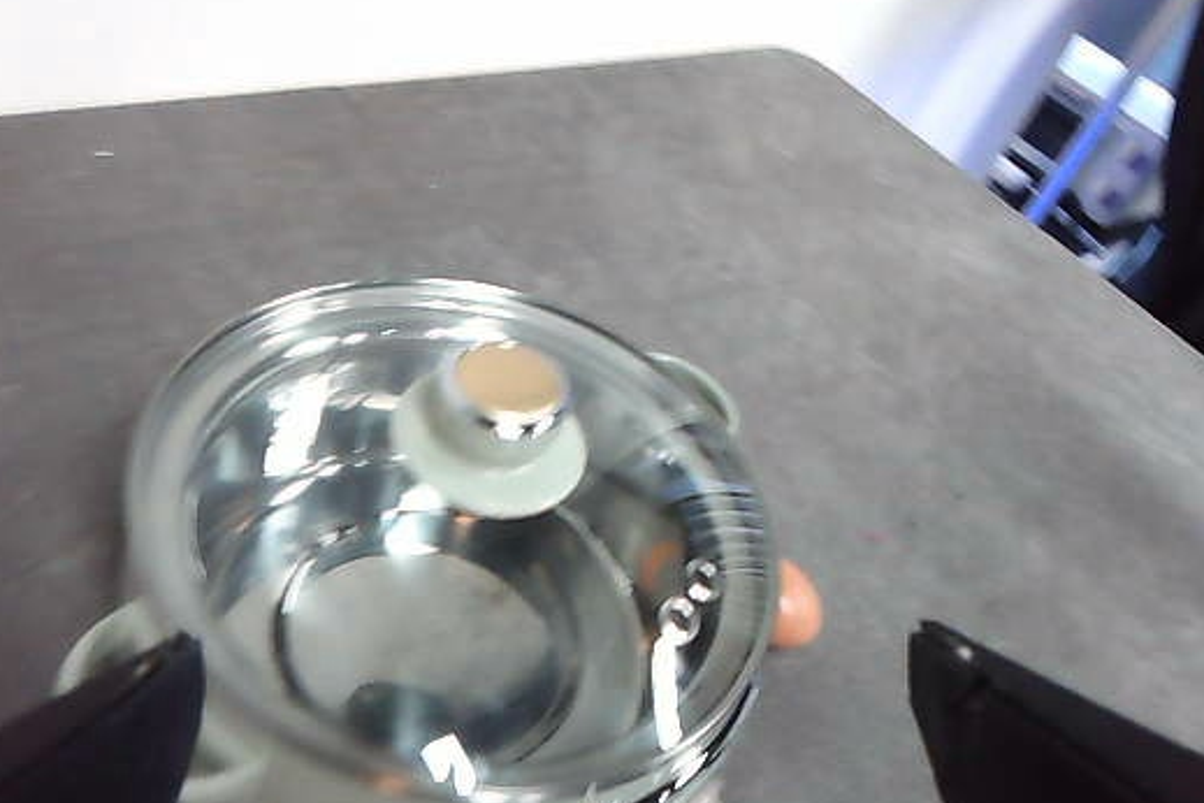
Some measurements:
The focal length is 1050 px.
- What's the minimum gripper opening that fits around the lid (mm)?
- About 237 millimeters, judging by the image.
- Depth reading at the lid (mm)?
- Estimated at 514 millimeters.
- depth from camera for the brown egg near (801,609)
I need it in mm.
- 551 millimeters or so.
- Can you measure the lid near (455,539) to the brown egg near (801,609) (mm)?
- Approximately 185 millimeters.
